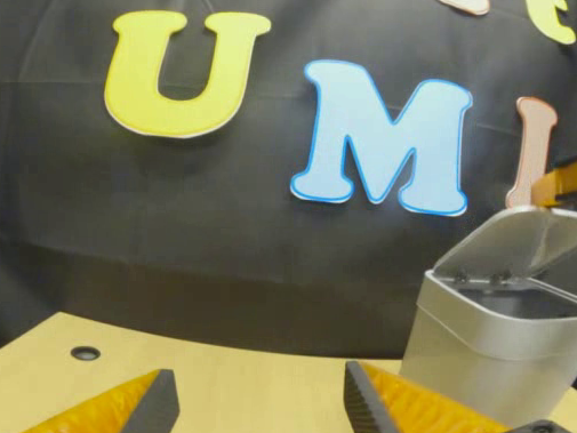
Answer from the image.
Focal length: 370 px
(1) What distance is pixel x=117, y=165 from the camera at?
Solution: roughly 68.6 cm
(2) Work out whether pixel x=119, y=67 or the grey desktop bin at x=497, y=355 is the more distant one.
Solution: pixel x=119, y=67
(3) So how far away from us is pixel x=117, y=189 in this picture?
Solution: roughly 68.9 cm
(4) I need the actual distance from pixel x=537, y=169 to pixel x=117, y=165, not the on-screen one.
Solution: roughly 95.8 cm
